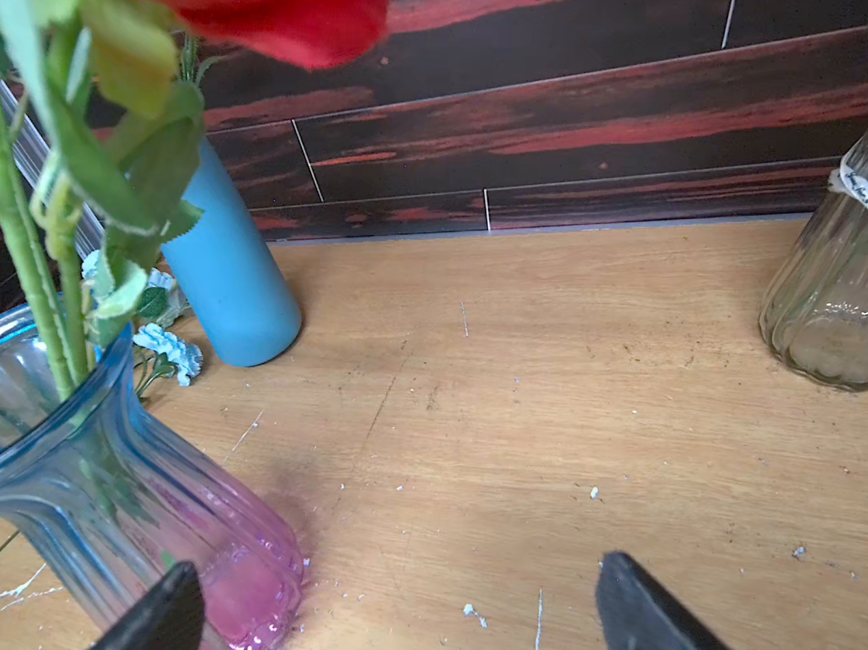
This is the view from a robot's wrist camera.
1. I'm aiming for the blue vase seen at <221, 263>: left or right from here?
left
2. if the hand moves 200mm straight ahead, does it still fall short of the blue vase seen at <221, 263>
yes
